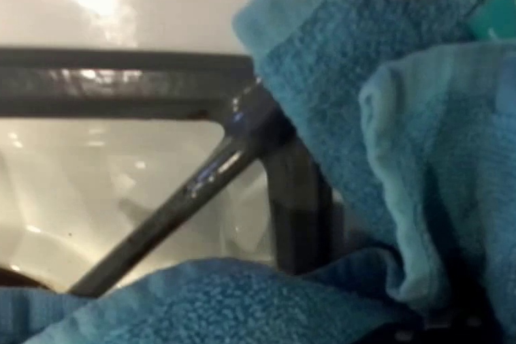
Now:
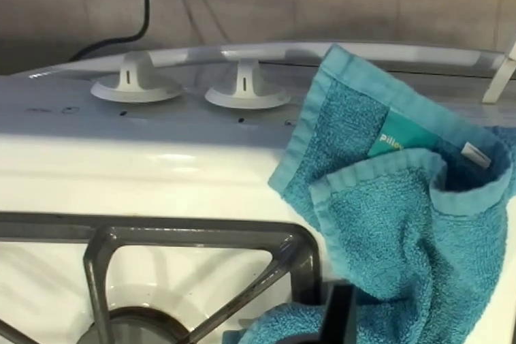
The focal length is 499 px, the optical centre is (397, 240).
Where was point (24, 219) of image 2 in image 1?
out of view
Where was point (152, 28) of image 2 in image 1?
out of view
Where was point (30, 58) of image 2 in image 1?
out of view
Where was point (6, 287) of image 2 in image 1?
out of view
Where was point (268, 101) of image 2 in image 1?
out of view
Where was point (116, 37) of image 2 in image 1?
out of view
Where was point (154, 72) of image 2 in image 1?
out of view
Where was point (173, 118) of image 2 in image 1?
out of view
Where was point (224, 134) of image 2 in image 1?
out of view
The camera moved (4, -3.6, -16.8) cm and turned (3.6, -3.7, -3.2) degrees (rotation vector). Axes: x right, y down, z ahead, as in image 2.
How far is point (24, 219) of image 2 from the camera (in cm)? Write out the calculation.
Same point in image 1: out of view, so can't triangulate
Depth by eye: about 30.6 cm
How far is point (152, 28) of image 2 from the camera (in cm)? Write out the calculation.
Same point in image 1: out of view, so can't triangulate
Depth by eye: about 112.8 cm
